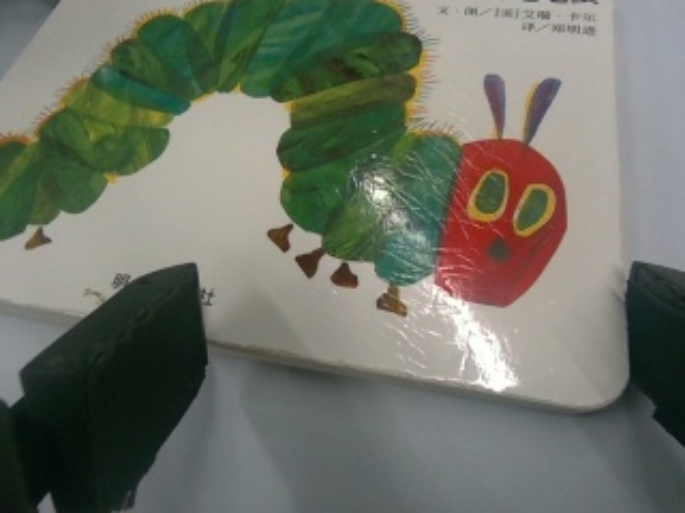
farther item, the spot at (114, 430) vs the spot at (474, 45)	spot at (474, 45)
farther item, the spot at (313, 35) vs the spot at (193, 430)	spot at (313, 35)
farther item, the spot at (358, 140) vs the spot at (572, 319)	spot at (358, 140)
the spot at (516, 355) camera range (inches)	3.6
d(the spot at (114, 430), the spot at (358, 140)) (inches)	2.9
